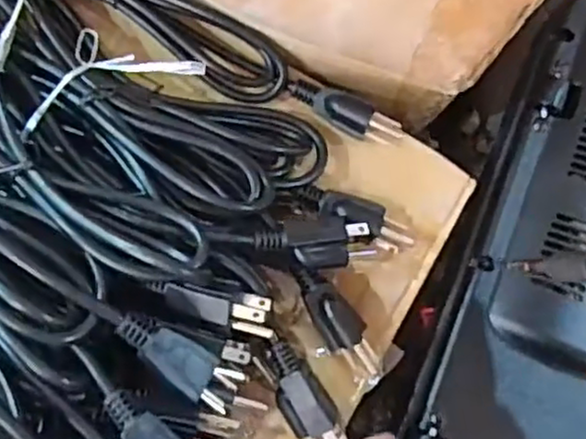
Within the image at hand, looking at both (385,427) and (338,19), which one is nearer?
(338,19)

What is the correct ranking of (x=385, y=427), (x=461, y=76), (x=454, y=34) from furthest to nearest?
(x=385, y=427), (x=461, y=76), (x=454, y=34)

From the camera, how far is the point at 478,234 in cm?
45.7

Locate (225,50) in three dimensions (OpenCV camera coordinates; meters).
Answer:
(-0.042, -0.104, 0.416)

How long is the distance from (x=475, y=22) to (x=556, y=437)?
0.250 meters

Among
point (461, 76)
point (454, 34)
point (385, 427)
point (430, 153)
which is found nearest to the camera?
point (454, 34)

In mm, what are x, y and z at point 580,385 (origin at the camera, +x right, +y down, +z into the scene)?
(167, 96, 444)

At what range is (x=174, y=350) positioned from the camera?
33.4 cm

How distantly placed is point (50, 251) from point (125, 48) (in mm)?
156

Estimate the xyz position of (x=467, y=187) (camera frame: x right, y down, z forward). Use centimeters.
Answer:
(10.1, -2.0, 42.4)

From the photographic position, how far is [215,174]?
394 millimetres

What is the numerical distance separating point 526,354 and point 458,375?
43 millimetres

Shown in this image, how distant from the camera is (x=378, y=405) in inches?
18.65

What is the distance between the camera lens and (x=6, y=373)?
0.322 meters

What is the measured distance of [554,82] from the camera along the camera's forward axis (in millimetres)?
461

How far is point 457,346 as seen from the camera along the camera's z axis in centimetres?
43.5

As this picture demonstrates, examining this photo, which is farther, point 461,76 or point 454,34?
point 461,76

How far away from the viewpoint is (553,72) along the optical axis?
46.4cm

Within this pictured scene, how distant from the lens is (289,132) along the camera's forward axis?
413mm

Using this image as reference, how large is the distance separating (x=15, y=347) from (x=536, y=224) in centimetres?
30.4

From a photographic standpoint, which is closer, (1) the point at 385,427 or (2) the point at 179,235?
(2) the point at 179,235

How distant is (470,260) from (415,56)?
14.3 centimetres

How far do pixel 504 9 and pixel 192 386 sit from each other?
0.729ft
